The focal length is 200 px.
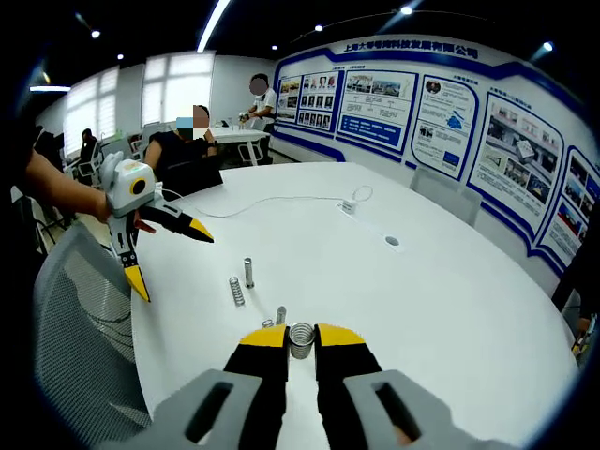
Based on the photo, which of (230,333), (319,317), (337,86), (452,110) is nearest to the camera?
(230,333)

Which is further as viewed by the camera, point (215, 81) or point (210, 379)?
point (215, 81)

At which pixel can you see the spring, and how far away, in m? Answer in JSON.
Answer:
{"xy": [300, 340], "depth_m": 0.110}

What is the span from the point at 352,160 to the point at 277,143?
2374mm

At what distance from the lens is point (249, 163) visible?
2.406 m

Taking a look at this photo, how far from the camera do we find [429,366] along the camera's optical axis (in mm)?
206

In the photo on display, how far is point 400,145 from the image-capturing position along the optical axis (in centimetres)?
195.4

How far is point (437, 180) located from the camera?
0.853 metres

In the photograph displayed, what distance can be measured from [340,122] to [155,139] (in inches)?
99.78

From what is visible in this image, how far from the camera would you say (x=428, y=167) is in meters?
1.741

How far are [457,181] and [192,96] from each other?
15.859ft

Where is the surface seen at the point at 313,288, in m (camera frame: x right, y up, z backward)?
(0.018, -0.097, -0.332)

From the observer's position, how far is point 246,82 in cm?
339.1

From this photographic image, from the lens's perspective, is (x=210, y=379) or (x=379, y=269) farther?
(x=379, y=269)

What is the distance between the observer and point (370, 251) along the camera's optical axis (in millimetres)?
439

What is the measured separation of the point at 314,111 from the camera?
296.9 centimetres

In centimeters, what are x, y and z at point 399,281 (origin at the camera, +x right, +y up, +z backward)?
(19.9, -10.3, -36.6)

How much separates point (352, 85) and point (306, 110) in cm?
117.7
